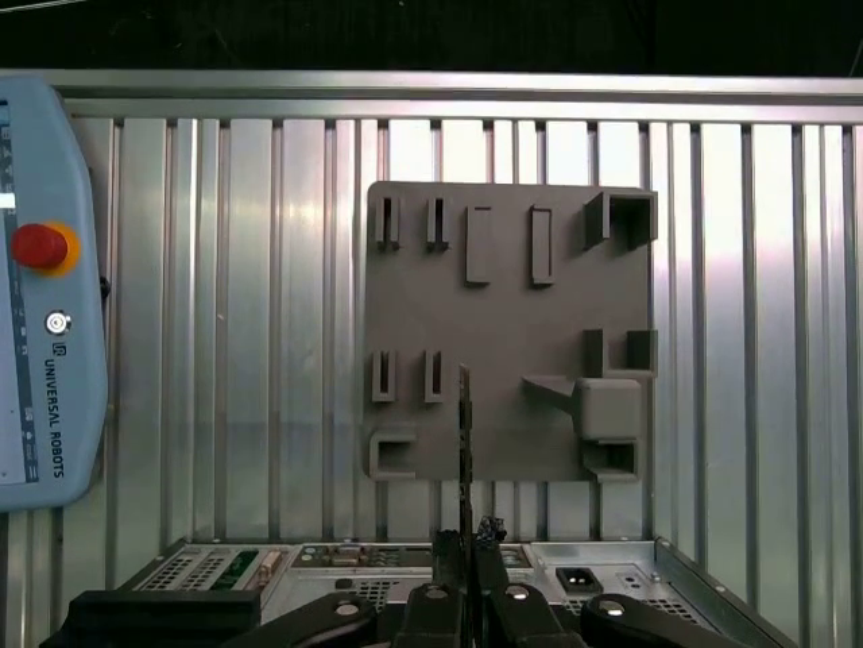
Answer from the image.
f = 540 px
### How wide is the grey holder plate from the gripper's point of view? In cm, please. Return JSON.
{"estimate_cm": 20.1}

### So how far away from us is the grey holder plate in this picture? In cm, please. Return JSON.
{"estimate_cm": 39.2}

